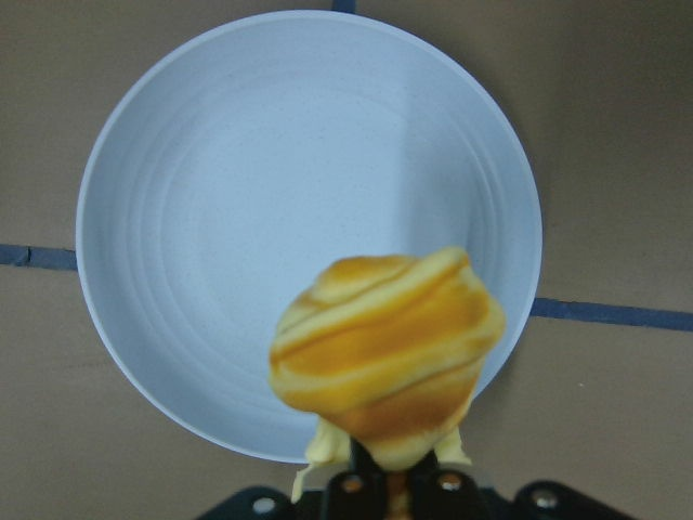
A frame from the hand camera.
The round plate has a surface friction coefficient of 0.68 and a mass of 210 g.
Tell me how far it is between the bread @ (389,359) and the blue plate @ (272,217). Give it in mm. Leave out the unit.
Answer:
132
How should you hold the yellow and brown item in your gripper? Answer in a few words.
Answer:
Gently, without squashing it
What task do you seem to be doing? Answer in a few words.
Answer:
Moving bread onto or off a plate
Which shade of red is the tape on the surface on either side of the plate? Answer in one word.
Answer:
Blue
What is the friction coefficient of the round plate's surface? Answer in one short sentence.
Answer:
The plate's friction coefficient is 0.68.
